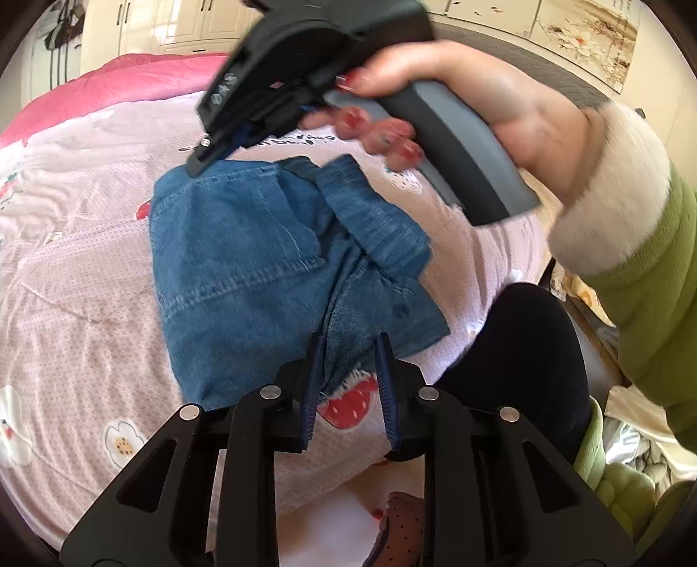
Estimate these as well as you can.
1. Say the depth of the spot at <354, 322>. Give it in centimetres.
13.9 centimetres
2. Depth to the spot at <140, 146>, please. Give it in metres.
0.283 metres
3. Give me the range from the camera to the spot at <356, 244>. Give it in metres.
0.157 metres
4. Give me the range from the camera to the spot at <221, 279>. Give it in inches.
4.9 inches
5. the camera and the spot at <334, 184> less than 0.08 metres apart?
No
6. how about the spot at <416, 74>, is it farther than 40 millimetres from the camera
Yes
